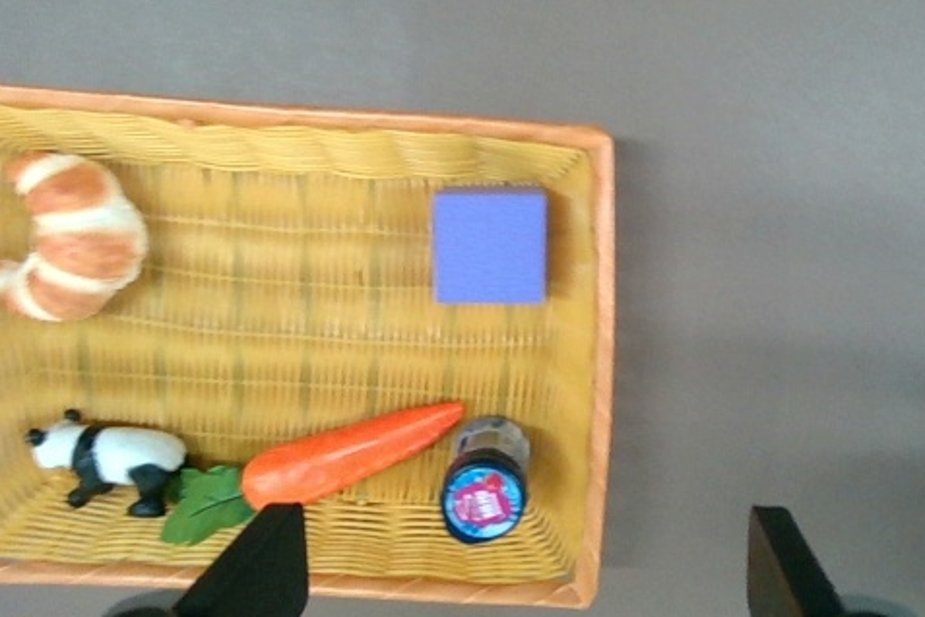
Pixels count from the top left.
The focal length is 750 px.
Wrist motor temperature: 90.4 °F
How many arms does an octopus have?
Eight arms.
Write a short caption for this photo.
A toy panda, a carrot and a few other items sit in a yellow wicker basket.
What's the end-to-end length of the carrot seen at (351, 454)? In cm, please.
Maybe 13.3cm.
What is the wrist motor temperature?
The wrist motor temperature is 90.4 °F.
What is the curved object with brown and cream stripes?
It looks like a croissant.
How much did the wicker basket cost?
Can't tell from the photo.
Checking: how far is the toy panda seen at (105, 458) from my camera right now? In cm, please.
45.5cm from the camera.
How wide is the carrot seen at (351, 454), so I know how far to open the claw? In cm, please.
Approximately 3.5cm.
